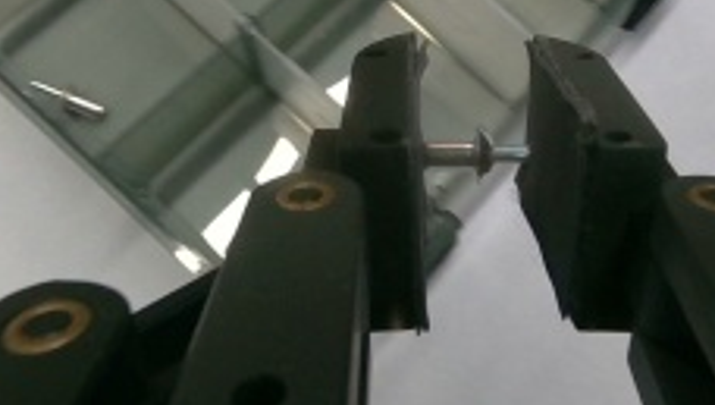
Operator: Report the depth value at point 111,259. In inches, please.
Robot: 8 in.
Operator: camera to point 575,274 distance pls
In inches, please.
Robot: 4 in.
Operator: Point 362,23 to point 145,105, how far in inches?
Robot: 3 in.
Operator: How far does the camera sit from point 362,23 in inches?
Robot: 8 in.
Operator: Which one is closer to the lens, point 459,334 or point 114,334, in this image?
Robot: Point 114,334.
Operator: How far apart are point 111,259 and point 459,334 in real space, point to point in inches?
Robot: 4 in.
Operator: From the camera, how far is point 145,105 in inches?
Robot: 8 in.
